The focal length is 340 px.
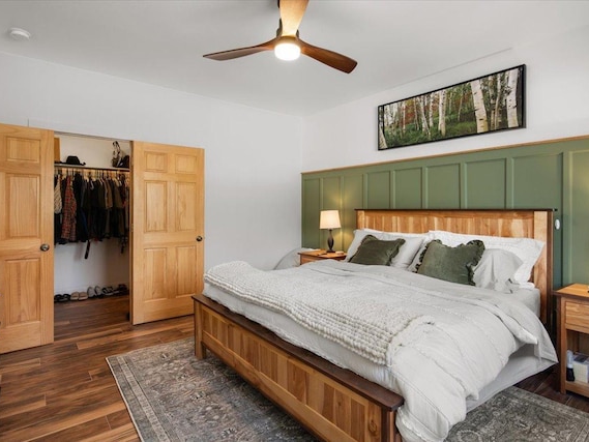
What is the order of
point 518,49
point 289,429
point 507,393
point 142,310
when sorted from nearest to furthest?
point 289,429, point 507,393, point 518,49, point 142,310

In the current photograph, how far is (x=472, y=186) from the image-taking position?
3.33 metres

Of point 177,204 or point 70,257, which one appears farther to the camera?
point 70,257

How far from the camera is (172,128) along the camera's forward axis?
13.8 feet

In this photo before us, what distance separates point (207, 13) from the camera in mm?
2573

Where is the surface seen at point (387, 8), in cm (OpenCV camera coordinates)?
(67, -153, 247)

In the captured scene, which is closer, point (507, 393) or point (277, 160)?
point (507, 393)

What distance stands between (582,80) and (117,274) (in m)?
6.13

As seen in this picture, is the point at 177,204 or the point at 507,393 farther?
the point at 177,204

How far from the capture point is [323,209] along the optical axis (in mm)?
5093

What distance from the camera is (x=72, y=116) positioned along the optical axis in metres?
3.59

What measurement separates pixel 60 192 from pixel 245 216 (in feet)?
8.13

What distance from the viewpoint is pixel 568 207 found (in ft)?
8.91

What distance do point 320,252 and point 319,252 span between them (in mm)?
14

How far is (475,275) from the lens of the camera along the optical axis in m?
2.62

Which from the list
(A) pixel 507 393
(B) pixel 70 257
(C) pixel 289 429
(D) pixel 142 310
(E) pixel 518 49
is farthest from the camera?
(B) pixel 70 257

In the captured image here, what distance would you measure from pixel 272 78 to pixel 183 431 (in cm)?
335

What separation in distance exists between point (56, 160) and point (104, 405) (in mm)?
3857

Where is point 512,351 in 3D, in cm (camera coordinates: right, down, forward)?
(124, 74, 193)

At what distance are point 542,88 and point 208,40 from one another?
2901mm

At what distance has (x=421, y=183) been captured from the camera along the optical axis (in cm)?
377

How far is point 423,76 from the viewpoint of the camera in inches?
146

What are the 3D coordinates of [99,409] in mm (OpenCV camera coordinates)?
(-1245, 1208, 2239)
